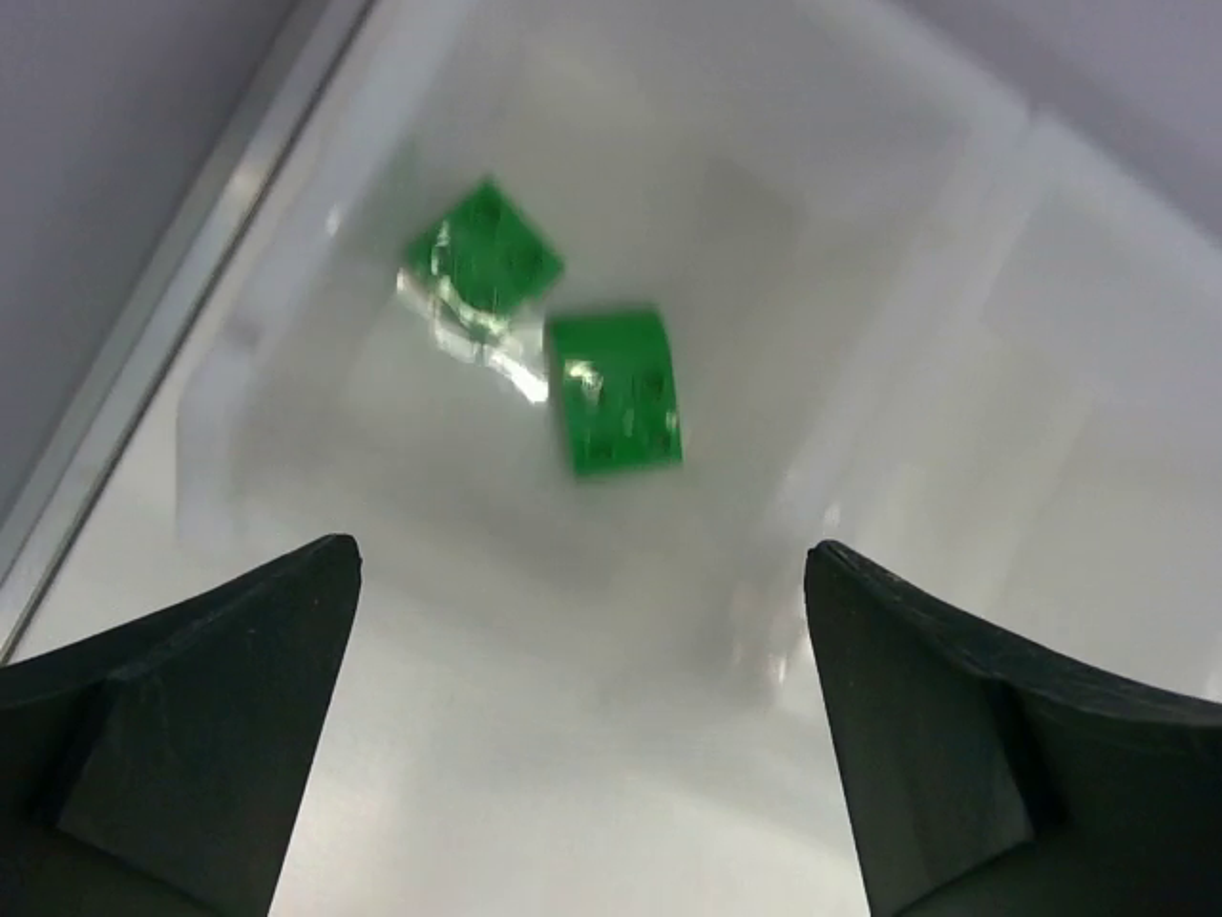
How far would I have to move to get from the corner green brick at 482,245 to the blurred green brick at 615,392 in a straight line? [millimeters]
54 millimeters
the blurred green brick at 615,392, width
[millimeters]
39 millimeters
